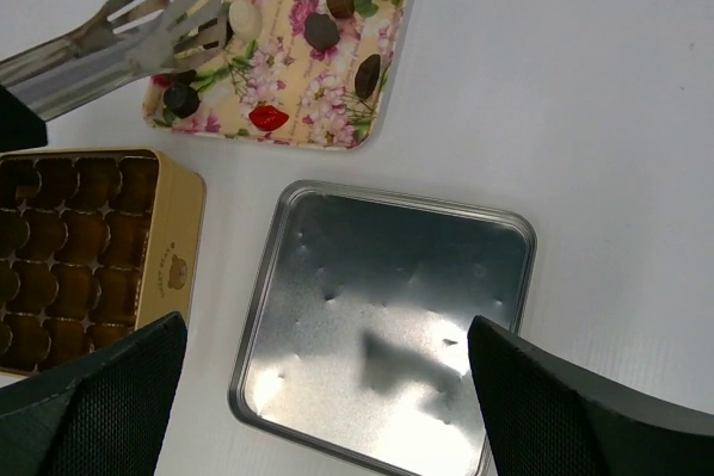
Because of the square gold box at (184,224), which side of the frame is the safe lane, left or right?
right
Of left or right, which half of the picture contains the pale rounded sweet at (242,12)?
left
